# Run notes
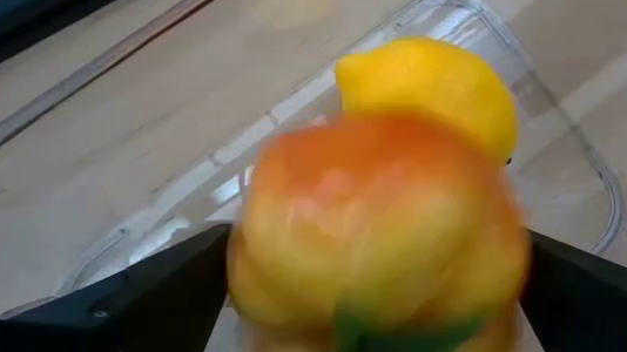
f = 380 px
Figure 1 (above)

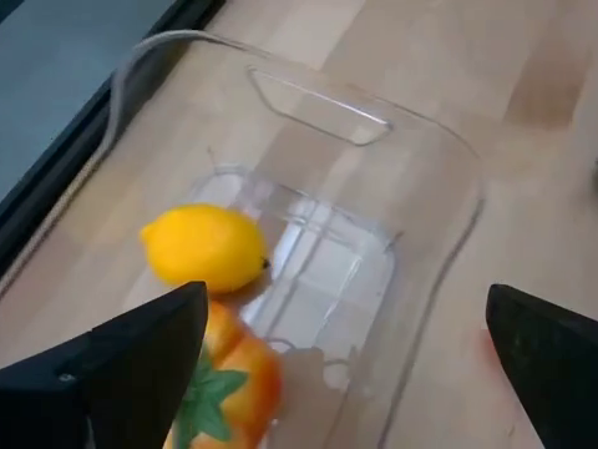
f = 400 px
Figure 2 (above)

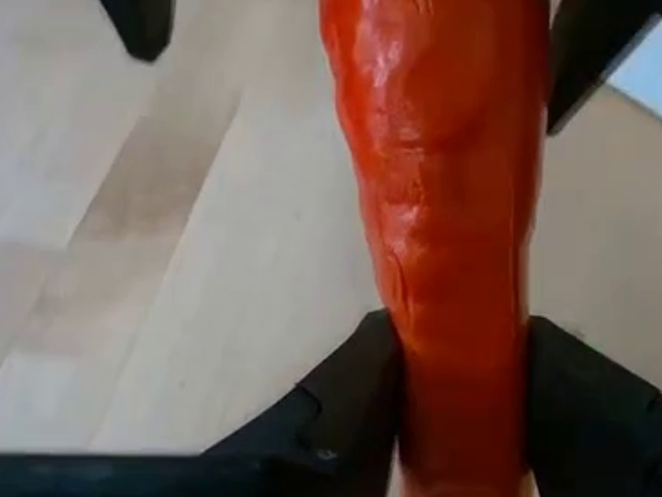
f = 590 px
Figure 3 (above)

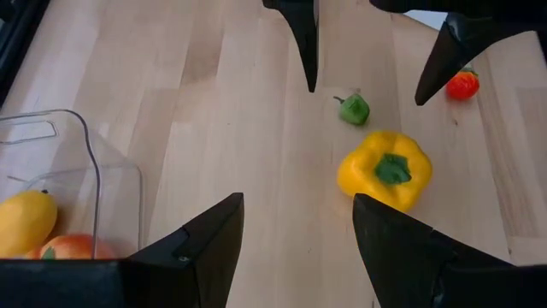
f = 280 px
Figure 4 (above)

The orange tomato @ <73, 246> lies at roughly 24.9 cm from the camera.
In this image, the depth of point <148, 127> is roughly 35.5 cm.
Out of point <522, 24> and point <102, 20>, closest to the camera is point <522, 24>.
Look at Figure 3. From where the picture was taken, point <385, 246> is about 8.7 cm away.
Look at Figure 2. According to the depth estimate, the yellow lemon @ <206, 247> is 21.6 cm from the camera.
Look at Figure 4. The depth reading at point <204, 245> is 6.6 cm.
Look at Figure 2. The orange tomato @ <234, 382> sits 17.6 cm from the camera.
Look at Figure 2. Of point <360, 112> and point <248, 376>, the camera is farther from point <360, 112>.
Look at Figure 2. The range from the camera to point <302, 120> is 30.2 cm.
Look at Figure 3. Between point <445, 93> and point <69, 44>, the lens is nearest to point <445, 93>.
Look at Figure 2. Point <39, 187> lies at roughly 27.2 cm from the camera.
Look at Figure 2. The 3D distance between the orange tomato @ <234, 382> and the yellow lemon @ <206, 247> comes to 7.2 cm.
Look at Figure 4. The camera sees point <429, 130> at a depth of 33.0 cm.
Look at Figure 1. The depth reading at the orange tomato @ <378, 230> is 7.6 cm.
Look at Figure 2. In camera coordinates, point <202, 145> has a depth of 29.6 cm.
